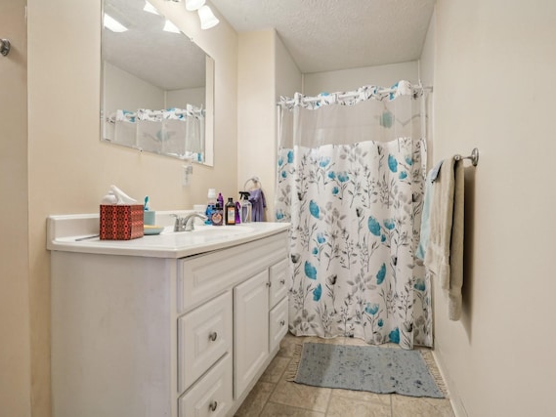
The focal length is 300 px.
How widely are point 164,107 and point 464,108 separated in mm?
1486

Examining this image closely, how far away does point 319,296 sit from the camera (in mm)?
2248

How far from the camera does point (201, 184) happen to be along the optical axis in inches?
75.3

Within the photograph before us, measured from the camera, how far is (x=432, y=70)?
2.03 metres

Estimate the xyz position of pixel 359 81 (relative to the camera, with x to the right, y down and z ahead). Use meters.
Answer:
(0.79, -1.23, 2.87)

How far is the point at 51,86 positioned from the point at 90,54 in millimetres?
240

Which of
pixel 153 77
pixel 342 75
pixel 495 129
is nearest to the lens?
pixel 495 129

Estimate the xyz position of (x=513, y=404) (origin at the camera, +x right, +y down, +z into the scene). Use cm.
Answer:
(66, 55, 82)

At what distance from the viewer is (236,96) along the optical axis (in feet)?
7.78

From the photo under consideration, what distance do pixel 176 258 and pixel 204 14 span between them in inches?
64.5

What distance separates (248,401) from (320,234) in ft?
3.85

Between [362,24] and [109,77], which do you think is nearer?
[109,77]

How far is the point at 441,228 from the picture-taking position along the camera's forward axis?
1.25 metres

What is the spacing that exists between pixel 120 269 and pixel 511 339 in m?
1.18

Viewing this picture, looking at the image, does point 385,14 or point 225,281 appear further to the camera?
point 385,14

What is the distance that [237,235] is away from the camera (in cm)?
123

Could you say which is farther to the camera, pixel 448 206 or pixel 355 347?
pixel 355 347

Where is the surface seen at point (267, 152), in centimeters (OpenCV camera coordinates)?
(-8, -43, 231)

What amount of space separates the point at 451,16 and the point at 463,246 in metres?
1.20

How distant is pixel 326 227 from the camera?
7.29 feet

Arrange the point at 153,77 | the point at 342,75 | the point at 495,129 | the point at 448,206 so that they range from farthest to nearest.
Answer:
the point at 342,75, the point at 153,77, the point at 448,206, the point at 495,129

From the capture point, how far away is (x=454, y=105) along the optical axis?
1486mm

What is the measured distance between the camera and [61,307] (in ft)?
3.36
